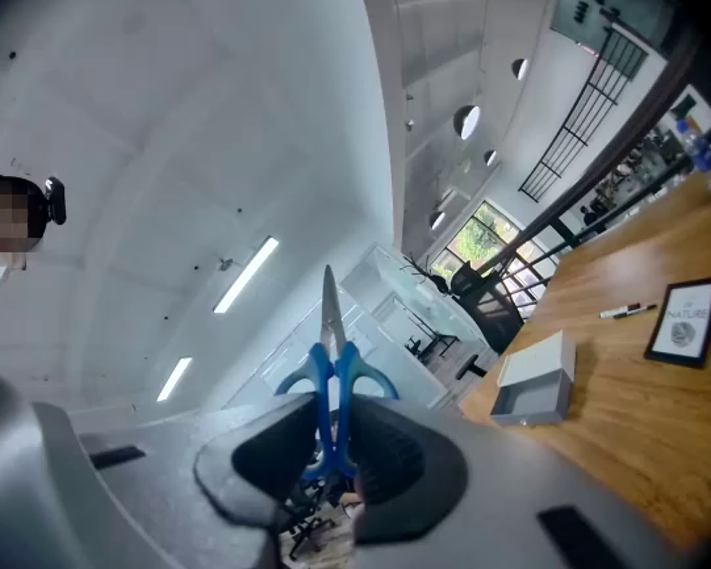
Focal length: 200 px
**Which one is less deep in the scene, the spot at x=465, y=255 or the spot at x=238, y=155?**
The spot at x=238, y=155.

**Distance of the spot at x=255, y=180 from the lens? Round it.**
2.5 meters.

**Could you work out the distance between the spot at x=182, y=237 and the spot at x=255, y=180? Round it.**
1.3 meters.

